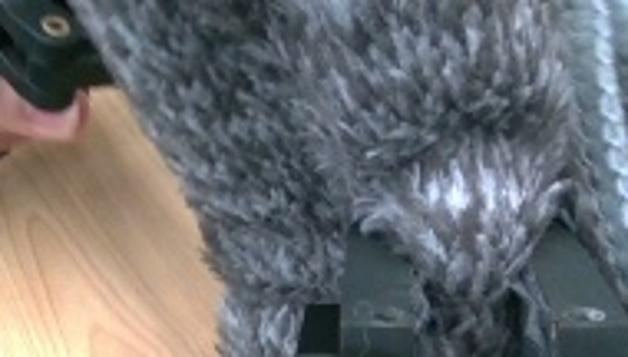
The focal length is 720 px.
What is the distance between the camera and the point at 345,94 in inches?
3.46

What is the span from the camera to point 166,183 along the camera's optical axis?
10.61 inches

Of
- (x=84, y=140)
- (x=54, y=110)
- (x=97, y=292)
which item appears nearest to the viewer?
(x=54, y=110)

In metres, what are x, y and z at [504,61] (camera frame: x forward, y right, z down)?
(0.082, 0.022, -0.014)

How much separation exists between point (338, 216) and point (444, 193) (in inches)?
0.68

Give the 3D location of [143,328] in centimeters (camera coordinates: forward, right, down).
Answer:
(24.0, -5.5, 5.0)

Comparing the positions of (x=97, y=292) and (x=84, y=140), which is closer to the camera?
(x=97, y=292)

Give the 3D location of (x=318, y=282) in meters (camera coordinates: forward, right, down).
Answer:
(0.103, 0.001, 0.015)

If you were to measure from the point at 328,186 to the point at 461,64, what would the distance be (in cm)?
2.5

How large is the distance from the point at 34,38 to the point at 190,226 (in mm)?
115

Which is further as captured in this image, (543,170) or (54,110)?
(54,110)

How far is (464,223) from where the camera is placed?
84 mm

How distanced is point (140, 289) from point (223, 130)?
0.165 metres

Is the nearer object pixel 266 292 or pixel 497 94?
pixel 497 94

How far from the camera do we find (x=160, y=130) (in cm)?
9.9

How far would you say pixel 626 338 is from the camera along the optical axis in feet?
0.232

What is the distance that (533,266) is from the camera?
0.082 metres

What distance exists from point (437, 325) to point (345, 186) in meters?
0.022

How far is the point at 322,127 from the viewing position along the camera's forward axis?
0.301 ft

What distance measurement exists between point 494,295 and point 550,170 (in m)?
0.018

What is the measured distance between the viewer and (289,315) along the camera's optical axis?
0.106m

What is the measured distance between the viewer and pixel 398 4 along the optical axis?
0.083 m

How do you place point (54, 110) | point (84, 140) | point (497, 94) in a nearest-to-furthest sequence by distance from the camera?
point (497, 94)
point (54, 110)
point (84, 140)
